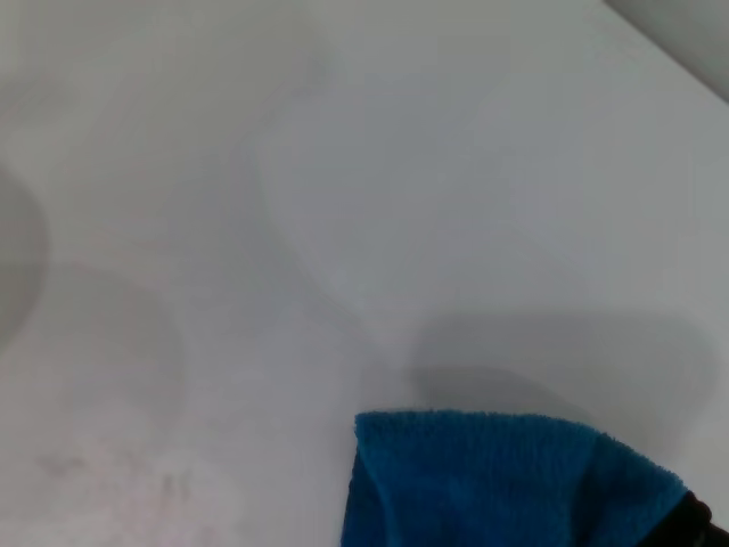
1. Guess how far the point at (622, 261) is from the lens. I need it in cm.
About 25.5 cm.
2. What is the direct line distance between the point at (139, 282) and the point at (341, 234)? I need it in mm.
They're about 68 mm apart.
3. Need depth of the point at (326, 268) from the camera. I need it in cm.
Roughly 23.2 cm from the viewpoint.
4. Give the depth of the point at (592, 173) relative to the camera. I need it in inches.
10.5 in, roughly.
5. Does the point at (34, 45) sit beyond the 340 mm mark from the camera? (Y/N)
N.
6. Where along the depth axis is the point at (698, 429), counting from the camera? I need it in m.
I'd say 0.239 m.
